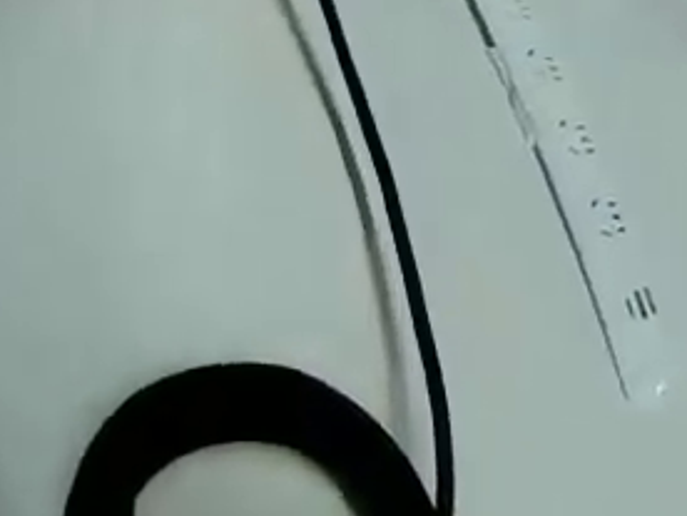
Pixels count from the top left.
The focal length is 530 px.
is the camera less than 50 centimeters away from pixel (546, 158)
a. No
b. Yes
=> b.
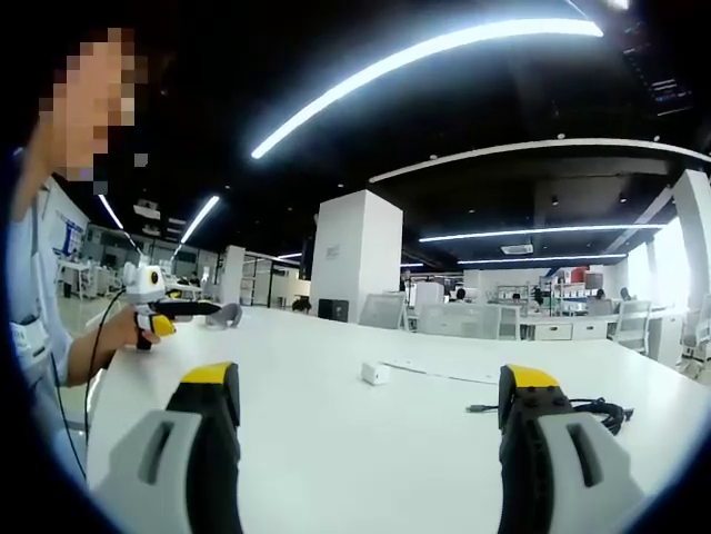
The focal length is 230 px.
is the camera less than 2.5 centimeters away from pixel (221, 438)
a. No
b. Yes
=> a.
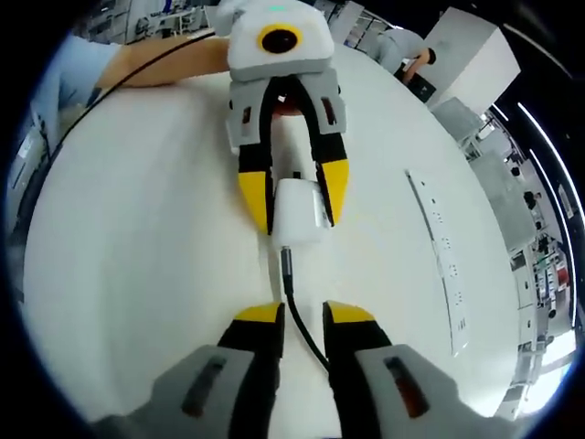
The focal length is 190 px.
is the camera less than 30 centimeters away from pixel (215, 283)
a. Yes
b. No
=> a.
